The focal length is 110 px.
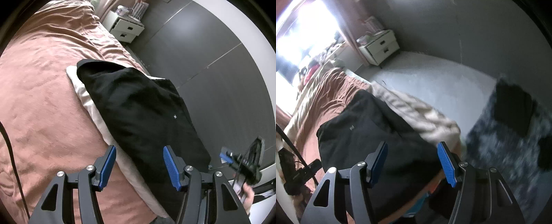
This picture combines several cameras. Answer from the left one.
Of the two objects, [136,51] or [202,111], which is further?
[136,51]

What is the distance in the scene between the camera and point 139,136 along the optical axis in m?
0.154

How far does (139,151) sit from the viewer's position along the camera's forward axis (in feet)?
0.492

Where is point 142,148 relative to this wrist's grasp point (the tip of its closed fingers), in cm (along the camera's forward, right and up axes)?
(2.1, 0.5, -0.8)

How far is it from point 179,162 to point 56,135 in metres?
0.192

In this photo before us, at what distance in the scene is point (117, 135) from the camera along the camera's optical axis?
0.153m

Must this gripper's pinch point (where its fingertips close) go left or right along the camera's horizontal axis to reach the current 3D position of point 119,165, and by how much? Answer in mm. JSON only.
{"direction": "left", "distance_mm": 33}

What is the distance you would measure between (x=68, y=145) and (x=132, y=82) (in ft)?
0.509

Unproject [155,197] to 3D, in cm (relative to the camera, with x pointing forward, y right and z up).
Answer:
(15.5, 3.0, -14.4)

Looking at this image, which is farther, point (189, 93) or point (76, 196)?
point (189, 93)

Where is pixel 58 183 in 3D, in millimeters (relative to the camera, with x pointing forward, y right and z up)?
(51, -60, -48)

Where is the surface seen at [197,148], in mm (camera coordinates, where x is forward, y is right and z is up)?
(205, 132, -67)

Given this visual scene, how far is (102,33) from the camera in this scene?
1.165 ft

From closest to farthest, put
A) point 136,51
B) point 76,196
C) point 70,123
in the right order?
point 76,196 → point 70,123 → point 136,51

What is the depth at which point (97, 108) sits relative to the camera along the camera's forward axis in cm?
17.3

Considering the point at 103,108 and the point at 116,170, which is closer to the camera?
the point at 103,108

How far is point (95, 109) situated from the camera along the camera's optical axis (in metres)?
0.174

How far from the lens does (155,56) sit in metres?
1.100

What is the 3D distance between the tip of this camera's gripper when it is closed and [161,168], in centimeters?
5.6

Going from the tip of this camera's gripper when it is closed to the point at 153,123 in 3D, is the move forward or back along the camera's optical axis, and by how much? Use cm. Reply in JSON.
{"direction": "forward", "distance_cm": 4.0}

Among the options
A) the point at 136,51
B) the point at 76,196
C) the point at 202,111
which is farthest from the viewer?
the point at 136,51

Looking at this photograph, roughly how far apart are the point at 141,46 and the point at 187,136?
1.350 meters

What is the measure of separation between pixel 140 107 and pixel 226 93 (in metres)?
1.067

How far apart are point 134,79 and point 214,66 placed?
103.9 centimetres

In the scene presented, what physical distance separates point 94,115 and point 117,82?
0.234 feet

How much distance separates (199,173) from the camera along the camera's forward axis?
0.065 metres

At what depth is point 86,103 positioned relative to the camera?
0.187m
